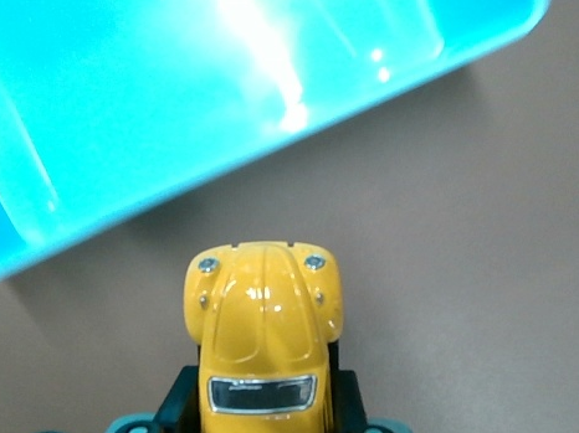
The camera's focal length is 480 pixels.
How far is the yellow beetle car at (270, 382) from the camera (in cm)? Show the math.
True size ≈ 3.7 cm
Edge pixels: (199, 382), (329, 382)
Size in the image = 329 - 199 = 130 px
Distance = focal length · true size / size in the image = 480 · 3.7 / 130 = 13.7 cm
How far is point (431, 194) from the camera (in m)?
0.319
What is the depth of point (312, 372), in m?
0.135
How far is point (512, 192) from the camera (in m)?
0.322
